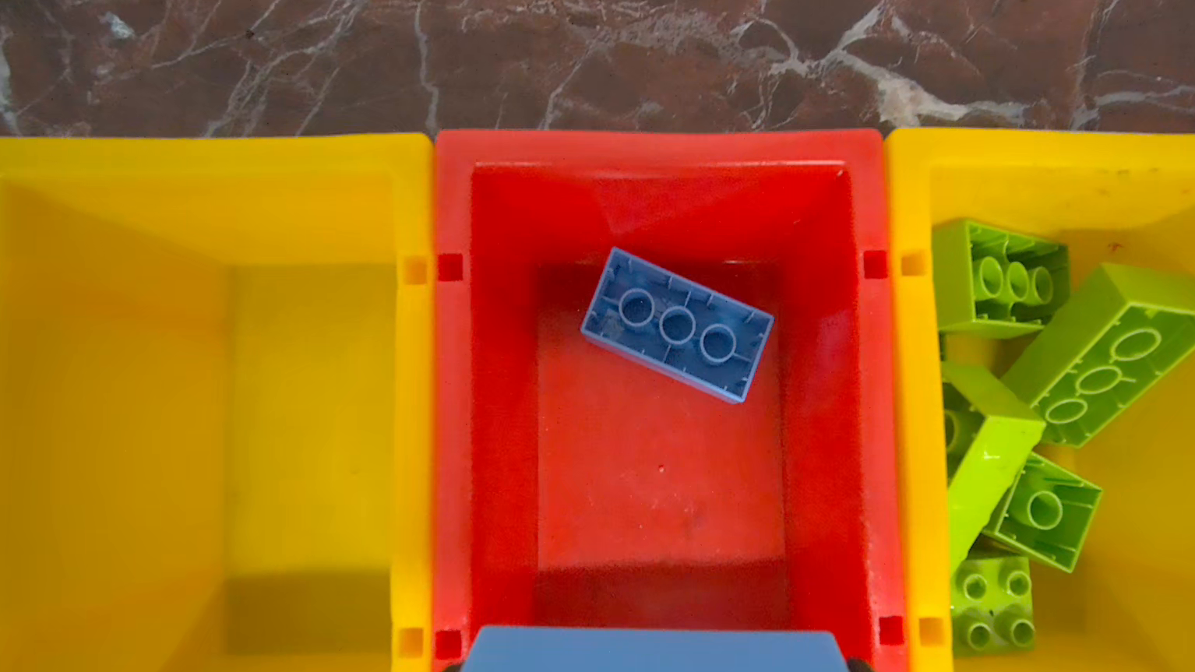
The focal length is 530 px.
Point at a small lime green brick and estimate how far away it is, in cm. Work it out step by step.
Pixel: (1135, 318)
Opposite edges: (1069, 297), (1147, 388)
Size in the image = sqrt((1147 - 1069)^2 + (388 - 297)^2) = 120 px
Physical size: about 4.1 cm
Distance = focal length * physical size / size in the image = 530 * 4.1 / 120 = 18.1 cm
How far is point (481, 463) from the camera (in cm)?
14.2
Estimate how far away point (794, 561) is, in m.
0.201
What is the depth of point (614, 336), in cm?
19.3
